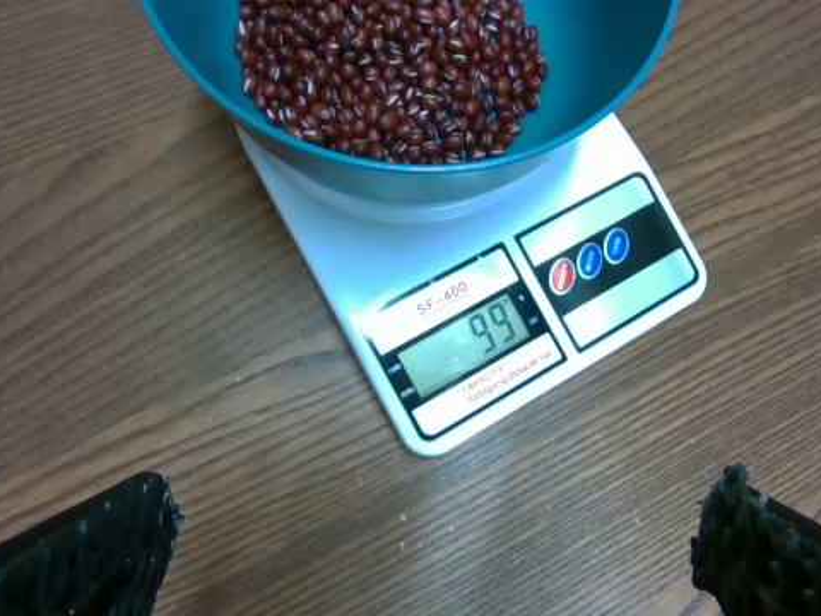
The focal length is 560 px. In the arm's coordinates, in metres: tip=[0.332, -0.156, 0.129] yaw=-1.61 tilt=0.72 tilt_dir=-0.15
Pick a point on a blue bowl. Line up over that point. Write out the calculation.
Blue bowl: at (602, 35)
Spot straight below the gripper: (410, 478)
Offset right in the picture ≈ 0.066 m
Offset up in the picture ≈ 0.163 m
Picture right, in the arm's axes = (cos(yaw), sin(yaw)) = (cos(-1.61), sin(-1.61)) = (-0.039, -0.999)
Picture up, in the arm's axes = (-sin(yaw), cos(yaw)) = (0.999, -0.039)
Move = offset right · picture right + offset up · picture up = 0.066 · (-0.039, -0.999) + 0.163 · (0.999, -0.039) = (0.160, -0.072) m
New position = tip + move = (0.332, -0.156) + (0.160, -0.072) = (0.492, -0.228) m
Distance to move = √(0.160² + (-0.072)²) = 0.175 m
Lined up already (within 0.02 m)? 0.175 ≥ 0.02, so no
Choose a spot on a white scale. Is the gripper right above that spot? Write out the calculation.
White scale: at (496, 288)
Spot straight below the gripper: (410, 478)
Offset right in the picture ≈ 0.032 m
Offset up in the picture ≈ 0.075 m
Picture right, in the arm's axes = (cos(yaw), sin(yaw)) = (cos(-1.61), sin(-1.61)) = (-0.039, -0.999)
Picture up, in the arm's axes = (-sin(yaw), cos(yaw)) = (0.999, -0.039)
Move = offset right · picture right + offset up · picture up = 0.032 · (-0.039, -0.999) + 0.075 · (0.999, -0.039) = (0.074, -0.035) m
New position = tip + move = (0.332, -0.156) + (0.074, -0.035) = (0.406, -0.191) m
Distance to move = √(0.074² + (-0.035)²) = 0.082 m
Lined up (within 0.02 m)? 0.082 ≥ 0.02, so no
